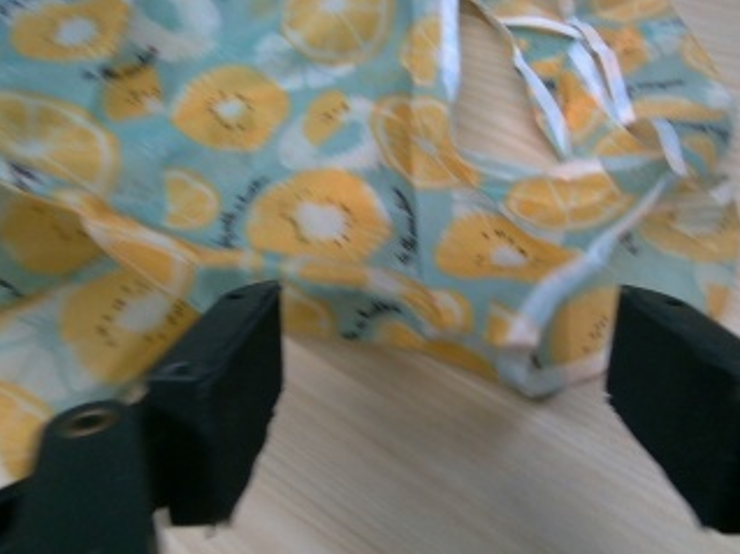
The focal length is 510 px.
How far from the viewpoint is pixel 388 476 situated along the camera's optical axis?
15.7cm

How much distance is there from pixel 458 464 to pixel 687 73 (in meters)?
0.224

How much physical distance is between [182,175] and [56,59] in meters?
0.070

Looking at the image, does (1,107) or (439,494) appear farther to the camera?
(1,107)

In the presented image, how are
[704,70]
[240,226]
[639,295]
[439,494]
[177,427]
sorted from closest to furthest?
[177,427] → [639,295] → [439,494] → [240,226] → [704,70]

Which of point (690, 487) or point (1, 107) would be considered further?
point (1, 107)

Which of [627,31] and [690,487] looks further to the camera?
[627,31]

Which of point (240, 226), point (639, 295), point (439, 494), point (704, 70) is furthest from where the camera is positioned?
point (704, 70)

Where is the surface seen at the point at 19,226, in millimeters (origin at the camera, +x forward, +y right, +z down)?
(165, -111, -16)

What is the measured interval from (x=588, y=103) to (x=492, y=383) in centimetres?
14.8

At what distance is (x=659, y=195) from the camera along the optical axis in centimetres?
19.1

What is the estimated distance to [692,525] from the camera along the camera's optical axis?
0.142 metres

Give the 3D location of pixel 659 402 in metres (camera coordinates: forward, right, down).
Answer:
(0.079, 0.047, 0.020)

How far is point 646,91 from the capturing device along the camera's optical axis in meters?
0.237

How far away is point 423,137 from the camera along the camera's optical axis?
0.659 ft

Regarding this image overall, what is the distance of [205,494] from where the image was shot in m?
0.069

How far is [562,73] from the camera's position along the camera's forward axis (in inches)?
9.77

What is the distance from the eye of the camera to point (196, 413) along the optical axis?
0.217 feet

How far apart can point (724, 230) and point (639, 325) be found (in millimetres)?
143

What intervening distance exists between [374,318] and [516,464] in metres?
0.064

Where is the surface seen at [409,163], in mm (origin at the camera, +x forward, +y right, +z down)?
(193, 15, -44)

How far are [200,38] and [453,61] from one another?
112 millimetres

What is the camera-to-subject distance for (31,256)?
0.171 meters
